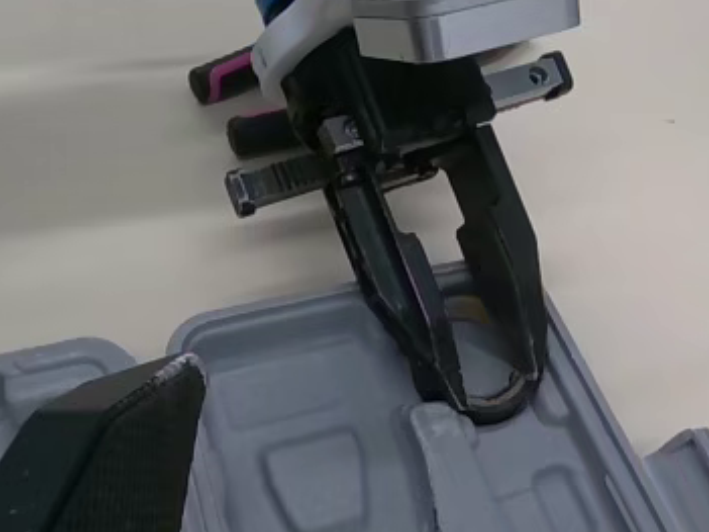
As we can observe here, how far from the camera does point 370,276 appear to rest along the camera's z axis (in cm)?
22.7

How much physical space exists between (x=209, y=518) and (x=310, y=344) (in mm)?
64

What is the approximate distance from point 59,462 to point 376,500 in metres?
0.160

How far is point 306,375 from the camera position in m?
0.238

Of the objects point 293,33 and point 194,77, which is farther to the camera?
point 194,77

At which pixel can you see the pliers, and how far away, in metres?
[239,138], 0.292 metres

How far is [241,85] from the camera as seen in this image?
31.3 cm

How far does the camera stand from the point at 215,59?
32.9cm

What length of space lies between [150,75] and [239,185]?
0.342ft

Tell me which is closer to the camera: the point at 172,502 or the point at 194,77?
the point at 172,502

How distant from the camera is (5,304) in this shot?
0.817ft

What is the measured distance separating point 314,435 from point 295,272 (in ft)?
0.202

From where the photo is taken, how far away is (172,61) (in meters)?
0.325

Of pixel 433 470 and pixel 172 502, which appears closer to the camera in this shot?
pixel 172 502

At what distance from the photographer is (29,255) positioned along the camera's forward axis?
0.261 meters

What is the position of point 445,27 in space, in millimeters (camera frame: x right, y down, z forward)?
(18, -47, 162)

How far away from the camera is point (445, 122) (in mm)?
218

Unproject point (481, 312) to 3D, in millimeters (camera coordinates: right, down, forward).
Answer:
(41, 16, 254)
